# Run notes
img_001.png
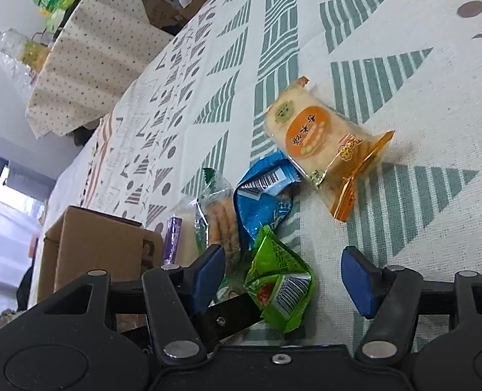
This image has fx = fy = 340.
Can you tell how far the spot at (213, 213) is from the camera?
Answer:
19.8 cm
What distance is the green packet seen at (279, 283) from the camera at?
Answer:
15.0 cm
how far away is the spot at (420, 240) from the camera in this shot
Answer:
12.7 cm
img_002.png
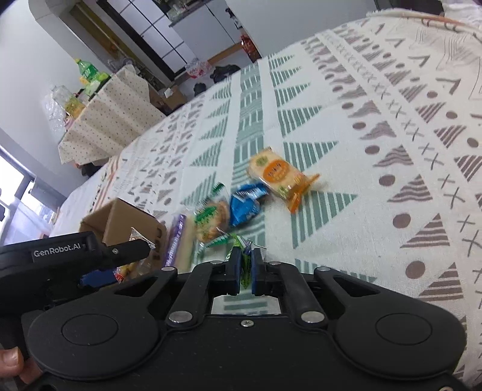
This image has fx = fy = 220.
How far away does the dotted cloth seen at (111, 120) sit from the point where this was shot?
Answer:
81.2 cm
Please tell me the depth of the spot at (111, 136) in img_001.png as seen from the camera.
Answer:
73.9 cm
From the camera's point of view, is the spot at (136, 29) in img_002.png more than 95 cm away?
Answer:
Yes
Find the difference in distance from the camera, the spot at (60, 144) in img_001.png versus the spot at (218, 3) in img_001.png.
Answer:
120.1 cm
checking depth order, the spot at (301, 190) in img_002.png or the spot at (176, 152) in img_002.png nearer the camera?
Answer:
The spot at (301, 190) in img_002.png
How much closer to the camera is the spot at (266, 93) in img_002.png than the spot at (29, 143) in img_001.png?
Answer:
116.5 cm
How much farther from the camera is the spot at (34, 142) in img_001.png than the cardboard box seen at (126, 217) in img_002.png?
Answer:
133.4 cm
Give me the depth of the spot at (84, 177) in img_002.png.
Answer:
146.7 cm
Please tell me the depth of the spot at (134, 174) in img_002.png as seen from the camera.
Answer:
56.5 cm
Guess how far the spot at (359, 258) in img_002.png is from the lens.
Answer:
16.6 cm
